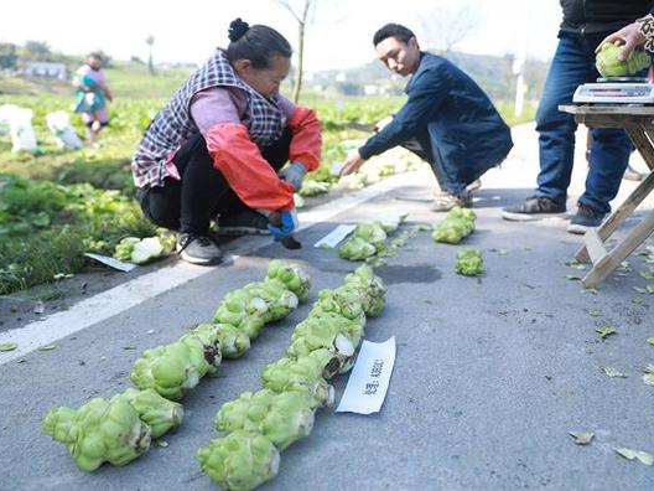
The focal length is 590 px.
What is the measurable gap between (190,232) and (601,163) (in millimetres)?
2925

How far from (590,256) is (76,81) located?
10.8m

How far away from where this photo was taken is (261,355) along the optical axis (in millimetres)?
2563

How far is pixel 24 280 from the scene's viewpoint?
335 centimetres

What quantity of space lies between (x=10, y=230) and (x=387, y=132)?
3383 millimetres

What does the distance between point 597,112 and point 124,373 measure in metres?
2.46

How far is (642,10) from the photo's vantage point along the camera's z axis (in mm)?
3862

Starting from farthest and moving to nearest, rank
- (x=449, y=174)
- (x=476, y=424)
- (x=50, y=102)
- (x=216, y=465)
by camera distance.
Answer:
(x=50, y=102) → (x=449, y=174) → (x=476, y=424) → (x=216, y=465)

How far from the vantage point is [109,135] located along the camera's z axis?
14094mm

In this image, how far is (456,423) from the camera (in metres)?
1.98

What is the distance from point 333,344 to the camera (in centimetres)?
233

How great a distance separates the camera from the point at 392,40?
5084 mm

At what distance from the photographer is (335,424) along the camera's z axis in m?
2.02

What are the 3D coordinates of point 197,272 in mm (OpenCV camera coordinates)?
(-800, 165, 3668)

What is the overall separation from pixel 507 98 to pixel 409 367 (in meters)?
25.7

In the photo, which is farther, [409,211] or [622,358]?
[409,211]

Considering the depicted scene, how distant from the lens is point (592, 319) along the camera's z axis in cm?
283

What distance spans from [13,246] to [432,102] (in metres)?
3.50

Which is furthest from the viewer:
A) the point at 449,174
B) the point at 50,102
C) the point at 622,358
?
the point at 50,102

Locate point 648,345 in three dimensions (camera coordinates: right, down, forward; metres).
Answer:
(1.42, 0.44, 2.54)

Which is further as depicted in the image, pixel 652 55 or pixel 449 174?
pixel 449 174

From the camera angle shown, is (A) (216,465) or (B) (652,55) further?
(B) (652,55)

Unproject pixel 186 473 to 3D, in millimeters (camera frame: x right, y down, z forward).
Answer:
(-420, 680, 1773)
